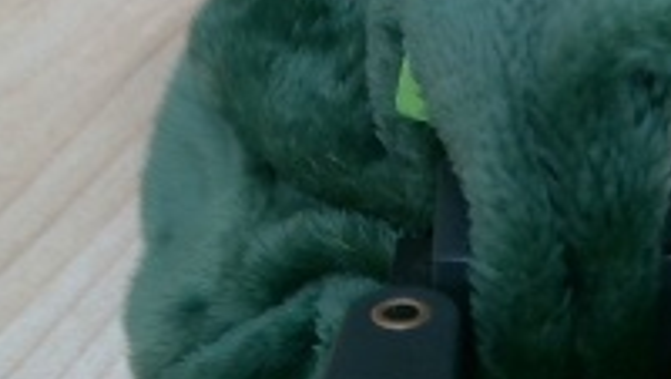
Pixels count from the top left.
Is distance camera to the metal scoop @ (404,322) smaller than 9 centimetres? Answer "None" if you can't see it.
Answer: None
i need the depth for the green plush toy @ (561,72)
Answer "None" if you can't see it.
Answer: Around 6.8 centimetres.
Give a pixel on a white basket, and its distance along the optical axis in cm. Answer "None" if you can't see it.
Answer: None
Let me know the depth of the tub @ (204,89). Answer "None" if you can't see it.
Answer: None
